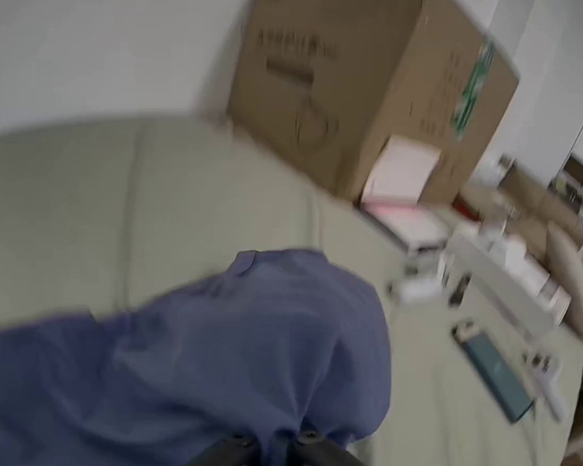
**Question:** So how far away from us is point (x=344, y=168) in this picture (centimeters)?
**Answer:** 59.1cm

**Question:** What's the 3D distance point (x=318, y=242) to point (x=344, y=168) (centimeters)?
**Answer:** 21.3cm

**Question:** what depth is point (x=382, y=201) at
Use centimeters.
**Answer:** 65.5cm

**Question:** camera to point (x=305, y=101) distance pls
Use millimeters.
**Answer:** 663mm

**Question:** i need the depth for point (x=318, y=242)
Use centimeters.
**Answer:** 44.7cm

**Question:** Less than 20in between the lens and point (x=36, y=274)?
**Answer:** yep

